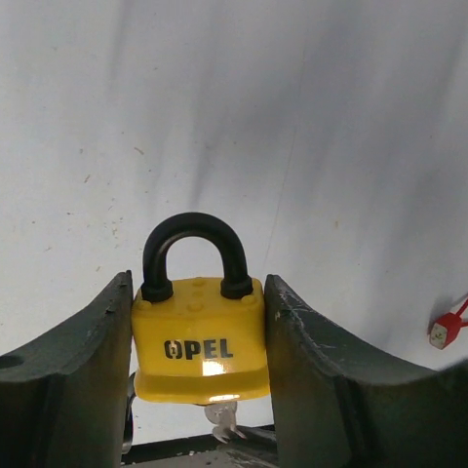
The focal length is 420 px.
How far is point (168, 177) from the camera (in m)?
0.285
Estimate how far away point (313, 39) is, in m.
0.298
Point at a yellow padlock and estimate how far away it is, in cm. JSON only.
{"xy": [195, 314], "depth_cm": 13.2}
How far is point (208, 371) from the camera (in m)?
0.136
